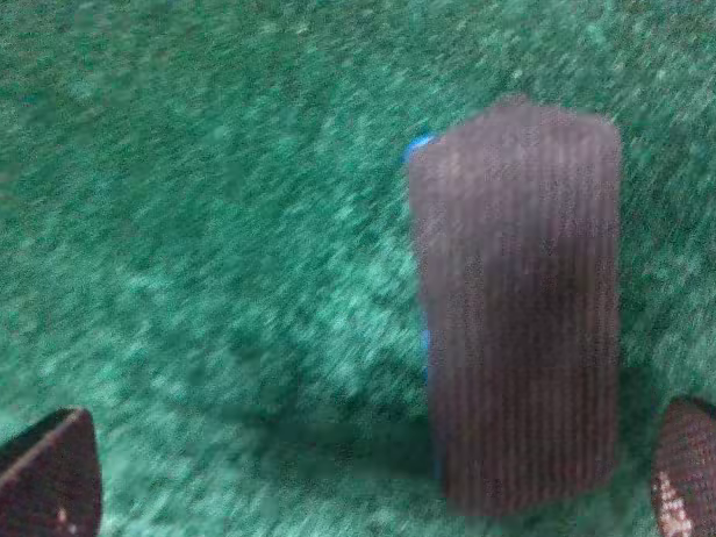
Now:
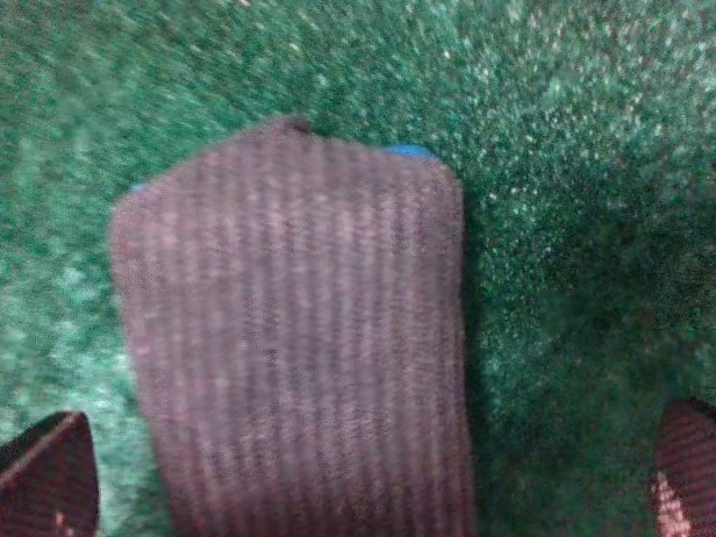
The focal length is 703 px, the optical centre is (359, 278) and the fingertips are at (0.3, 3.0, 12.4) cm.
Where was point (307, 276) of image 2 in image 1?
[537, 190]
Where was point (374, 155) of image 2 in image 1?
[572, 115]
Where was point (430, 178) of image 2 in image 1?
[605, 128]
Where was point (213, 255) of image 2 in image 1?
[481, 179]
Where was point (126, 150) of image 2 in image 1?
[390, 124]
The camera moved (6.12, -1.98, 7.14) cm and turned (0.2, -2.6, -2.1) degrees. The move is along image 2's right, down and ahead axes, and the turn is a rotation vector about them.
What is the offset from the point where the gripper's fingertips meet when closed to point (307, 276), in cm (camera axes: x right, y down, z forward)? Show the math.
Same point in image 1: (537, 190)
Lens distortion: small
Corrected for the turn = (537, 190) rotated by (-0.2, 2.6, 2.1) degrees = (574, 199)
Shift in x = 574 - 307 = 267 px
Pixels from centre = 574 - 359 = 215 px
Depth = (focal length * move right - pixels from centre * move ahead) / shift = (703 * 6.12 - 215 * 7.14) / 267 = (4302.36 - 1535.1) / 267 = 2767.26 / 267 = 10.4 cm
Right of the camera = (x - centre x) * depth / focal length = (307 - 359) * 10.4 / 703 = -0.8 cm
Down from the camera = (y - centre y) * depth / focal length = (276 - 278) * 10.4 / 703 = 0.0 cm
From the fingertips = (right, down, depth) - fingertips = (-0.8, 0.0, 10.4) - (0.3, 3.0, 12.4) = (-1.1, -3.0, -2.0) cm
Would closing now pinch that exact spot? no
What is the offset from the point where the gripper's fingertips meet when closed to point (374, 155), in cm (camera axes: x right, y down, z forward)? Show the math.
Same point in image 1: (572, 115)
Lens distortion: small
Corrected for the turn = (572, 115) rotated by (-0.2, 2.6, 2.1) degrees = (613, 124)
Shift in x = 613 - 374 = 239 px
Pixels from centre = 613 - 359 = 254 px
Depth = (focal length * move right - pixels from centre * move ahead) / shift = (703 * 6.12 - 254 * 7.14) / 239 = (4302.36 - 1813.56) / 239 = 2488.8 / 239 = 10.4 cm
Right of the camera = (x - centre x) * depth / focal length = (374 - 359) * 10.4 / 703 = 0.2 cm
Down from the camera = (y - centre y) * depth / focal length = (155 - 278) * 10.4 / 703 = -1.8 cm
From the fingertips = (right, down, depth) - fingertips = (0.2, -1.8, 10.4) - (0.3, 3.0, 12.4) = (-0.1, -4.8, -2.0) cm
Would closing now pinch that exact spot? no
